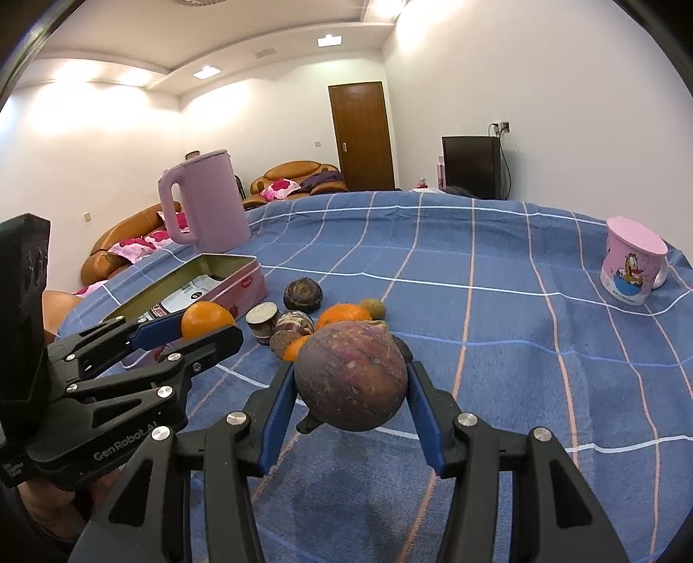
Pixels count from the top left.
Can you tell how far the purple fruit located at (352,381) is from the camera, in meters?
0.091 m
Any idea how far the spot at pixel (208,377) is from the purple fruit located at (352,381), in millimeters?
173 mm
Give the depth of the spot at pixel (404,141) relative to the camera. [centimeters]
331.3 cm
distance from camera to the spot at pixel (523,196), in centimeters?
124.6 cm
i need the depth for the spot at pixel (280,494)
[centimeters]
11.8 cm
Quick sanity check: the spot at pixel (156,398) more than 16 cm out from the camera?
nope
